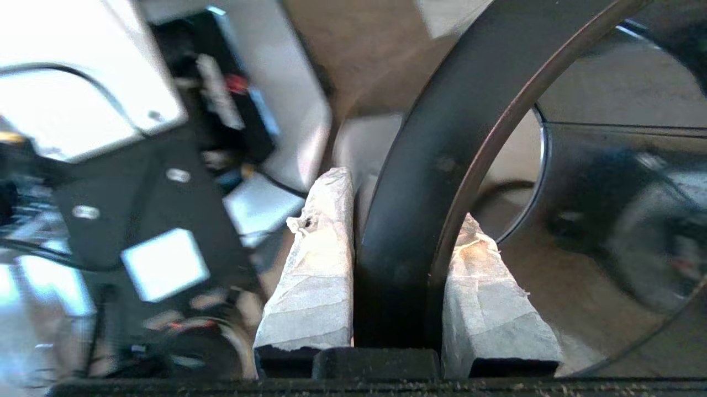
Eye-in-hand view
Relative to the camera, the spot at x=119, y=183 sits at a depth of 0.361 m.
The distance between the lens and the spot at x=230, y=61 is 0.593 m.
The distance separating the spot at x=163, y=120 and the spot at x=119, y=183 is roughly 0.079 m.
